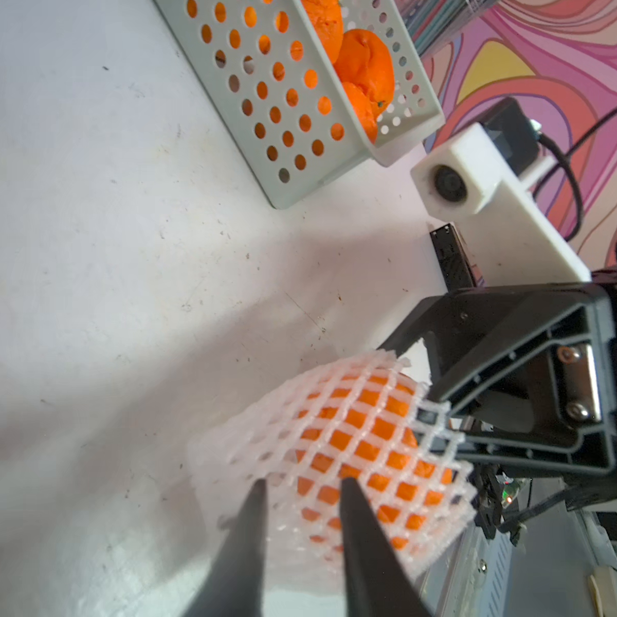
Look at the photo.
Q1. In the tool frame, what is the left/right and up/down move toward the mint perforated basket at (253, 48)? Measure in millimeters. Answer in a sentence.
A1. Aligning the claw with the mint perforated basket at (253, 48) in the gripper frame takes 29 millimetres left and 120 millimetres up.

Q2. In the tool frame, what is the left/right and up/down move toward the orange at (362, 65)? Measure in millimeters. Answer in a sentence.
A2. Aligning the claw with the orange at (362, 65) in the gripper frame takes 49 millimetres right and 125 millimetres up.

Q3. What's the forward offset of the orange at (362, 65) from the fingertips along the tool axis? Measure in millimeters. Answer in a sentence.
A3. In the gripper's forward direction, the gap from the tips to the orange at (362, 65) measures 288 millimetres.

